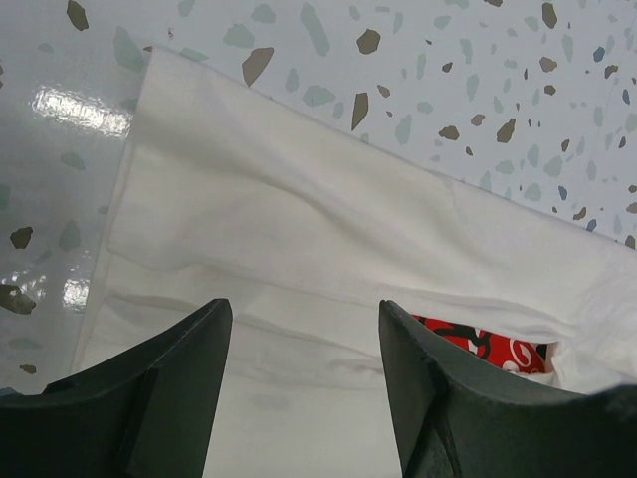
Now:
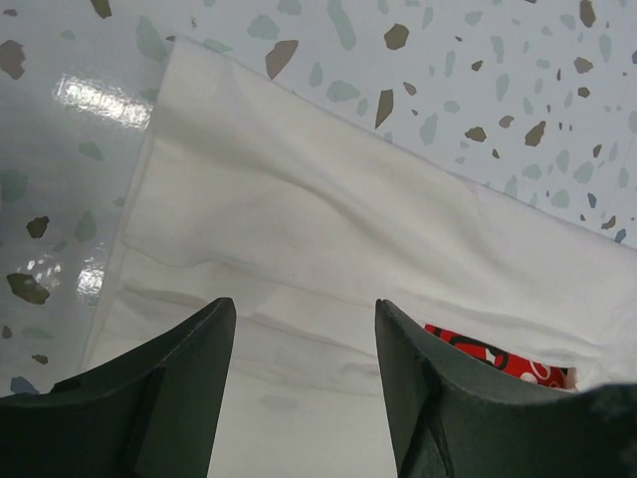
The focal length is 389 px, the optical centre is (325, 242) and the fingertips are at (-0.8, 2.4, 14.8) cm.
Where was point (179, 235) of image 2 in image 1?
[164, 240]
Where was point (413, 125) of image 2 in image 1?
[388, 126]
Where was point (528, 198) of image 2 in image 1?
[502, 192]
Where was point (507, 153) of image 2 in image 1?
[479, 150]
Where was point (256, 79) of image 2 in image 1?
[233, 86]
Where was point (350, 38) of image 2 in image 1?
[324, 44]
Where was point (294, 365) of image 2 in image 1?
[281, 364]
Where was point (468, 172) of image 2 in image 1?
[443, 169]
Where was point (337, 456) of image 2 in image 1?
[328, 452]
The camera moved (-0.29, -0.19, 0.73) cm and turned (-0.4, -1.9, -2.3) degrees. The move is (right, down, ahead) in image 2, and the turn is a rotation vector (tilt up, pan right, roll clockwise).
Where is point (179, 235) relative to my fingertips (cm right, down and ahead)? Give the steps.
Same point in image 1: (164, 240)
Lens distortion: small
Corrected for the turn = (164, 240) rotated by (0.4, 1.9, 2.3) degrees = (179, 231)
Shift in y = 231 − 235 = -4 px, too small to triangulate
Depth ≈ 22.3 cm
Right of the camera = (x − centre x) × depth ÷ focal length = (179 − 325) × 22.3 ÷ 389 = -8.4 cm
Down from the camera = (y − centre y) × depth ÷ focal length = (235 − 242) × 22.3 ÷ 389 = -0.4 cm
From the fingertips = (right, down, depth) − fingertips = (-8.4, -0.4, 22.3) − (-0.8, 2.4, 14.8) = (-7.6, -2.8, 7.5) cm
If I closed now, would that point be between the fingertips? no
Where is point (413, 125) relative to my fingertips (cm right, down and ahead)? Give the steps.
Same point in image 1: (388, 126)
Lens distortion: small
Corrected for the turn = (388, 126) rotated by (0.4, 1.9, 2.3) degrees = (406, 125)
Shift in x = 406 − 413 = -7 px, too small to triangulate
Depth ≈ 26.5 cm
Right of the camera = (x − centre x) × depth ÷ focal length = (413 − 325) × 26.5 ÷ 389 = 6.0 cm
Down from the camera = (y − centre y) × depth ÷ focal length = (125 − 242) × 26.5 ÷ 389 = -8.0 cm
From the fingertips = (right, down, depth) − fingertips = (6.0, -8.0, 26.5) − (-0.8, 2.4, 14.8) = (6.8, -10.4, 11.7) cm
If I closed now, would that point be between the fingertips? no
